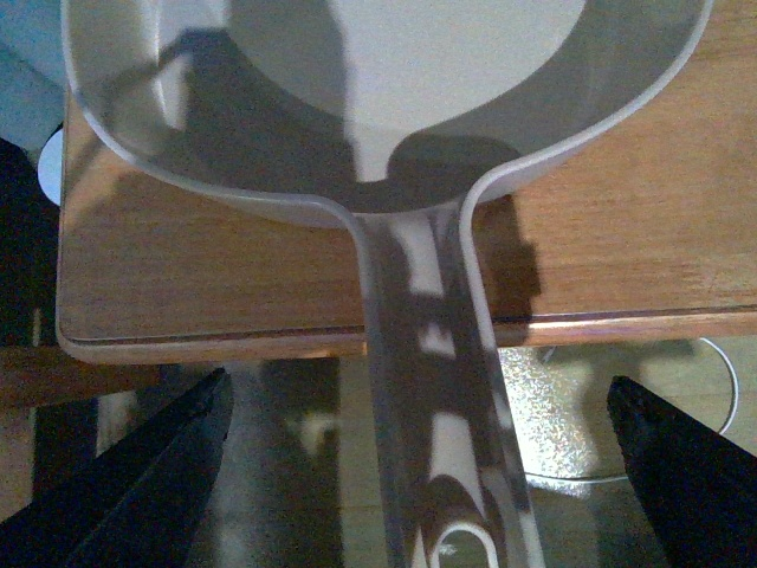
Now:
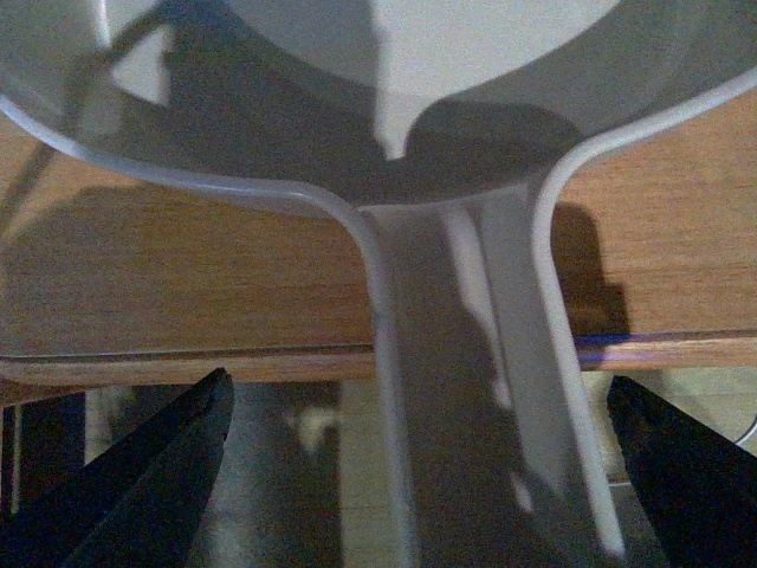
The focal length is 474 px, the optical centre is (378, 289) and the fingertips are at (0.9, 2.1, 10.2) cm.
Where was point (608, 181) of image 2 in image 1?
[543, 200]
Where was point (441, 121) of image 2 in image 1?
[414, 149]
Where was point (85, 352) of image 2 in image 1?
[141, 334]
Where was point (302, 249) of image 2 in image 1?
[311, 249]
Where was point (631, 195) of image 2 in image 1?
[559, 210]
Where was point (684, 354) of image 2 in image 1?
[603, 330]
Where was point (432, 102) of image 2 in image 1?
[407, 134]
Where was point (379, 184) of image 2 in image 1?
[369, 197]
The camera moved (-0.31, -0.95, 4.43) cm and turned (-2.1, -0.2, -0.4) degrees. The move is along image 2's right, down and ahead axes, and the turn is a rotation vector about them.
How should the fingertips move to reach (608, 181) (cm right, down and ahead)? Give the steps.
Match in image 1: (543, 200)
Lens distortion: small
With the camera's turn undone = (543, 200) rotated by (2.1, 0.2, 0.4) degrees = (547, 183)
Shift in x = 547 - 608 = -61 px
Pixels from centre = 547 - 378 = 169 px
Depth = (focal length × move right - pixels from centre × move ahead) / shift = (474 × (-0.31) - 169 × 4.43) / (-61) = (-146.94 - 748.67) / (-61) = -895.61 / (-61) = 14.7 cm
Right of the camera = (x - centre x) × depth / focal length = (608 - 378) × 14.7 / 474 = 7.1 cm
Down from the camera = (y - centre y) × depth / focal length = (181 - 289) × 14.7 / 474 = -3.3 cm
From the fingertips = (right, down, depth) - fingertips = (7.1, -3.3, 14.7) - (0.9, 2.1, 10.2) = (6.2, -5.4, 4.5) cm
Would closing now pinch that exact spot? no
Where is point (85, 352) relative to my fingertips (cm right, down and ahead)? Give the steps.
Match in image 1: (141, 334)
Lens distortion: small
With the camera's turn undone = (141, 334) rotated by (2.1, 0.2, 0.4) degrees = (143, 315)
Shift in x = 143 - 85 = 58 px
Pixels from centre = 143 - 378 = -235 px
Depth = (focal length × move right - pixels from centre × move ahead) / shift = (474 × (-0.31) - (-235) × 4.43) / 58 = (-146.94 - (-1041.05)) / 58 = 894.11 / 58 = 15.4 cm
Right of the camera = (x - centre x) × depth / focal length = (85 - 378) × 15.4 / 474 = -9.5 cm
Down from the camera = (y - centre y) × depth / focal length = (352 - 289) × 15.4 / 474 = 2.0 cm
From the fingertips = (right, down, depth) - fingertips = (-9.5, 2.0, 15.4) - (0.9, 2.1, 10.2) = (-10.4, -0.1, 5.2) cm
Would closing now pinch that exact spot? no
